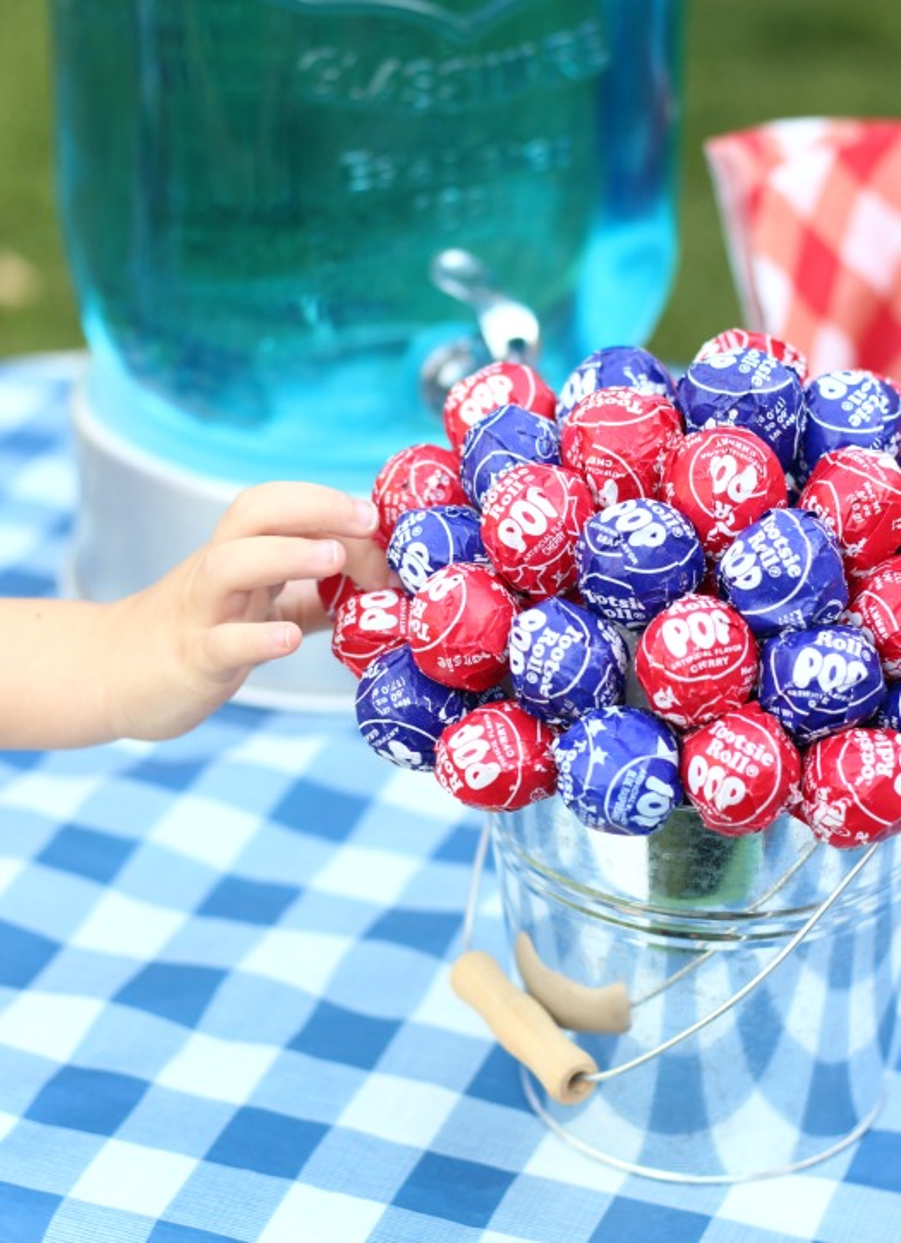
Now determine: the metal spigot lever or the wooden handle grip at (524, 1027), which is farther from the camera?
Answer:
the metal spigot lever
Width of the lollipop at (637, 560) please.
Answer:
1.2 inches
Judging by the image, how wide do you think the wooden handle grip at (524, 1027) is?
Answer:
0.6 inches
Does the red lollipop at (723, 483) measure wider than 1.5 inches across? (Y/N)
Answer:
N
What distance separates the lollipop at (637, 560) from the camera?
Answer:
23.4 inches
